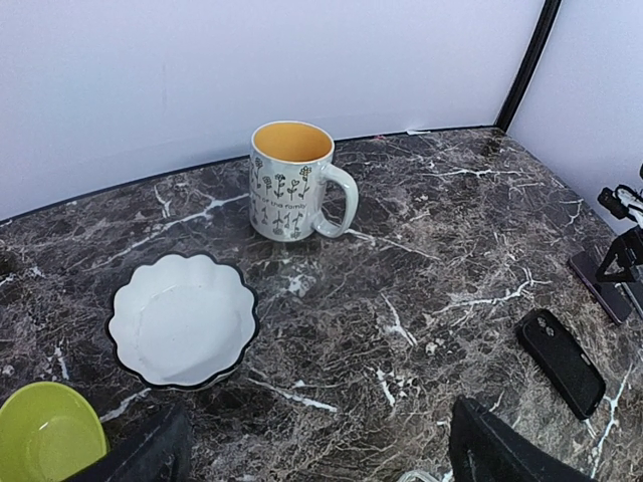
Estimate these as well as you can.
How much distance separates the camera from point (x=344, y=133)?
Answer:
61.1 cm.
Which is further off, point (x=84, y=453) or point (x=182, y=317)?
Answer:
Point (x=182, y=317).
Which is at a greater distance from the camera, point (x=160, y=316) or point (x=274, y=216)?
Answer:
Point (x=274, y=216).
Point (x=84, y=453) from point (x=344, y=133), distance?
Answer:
60.6 cm.
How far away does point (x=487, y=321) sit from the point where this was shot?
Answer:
37.0 cm.
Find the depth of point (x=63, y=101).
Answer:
33.7 cm.
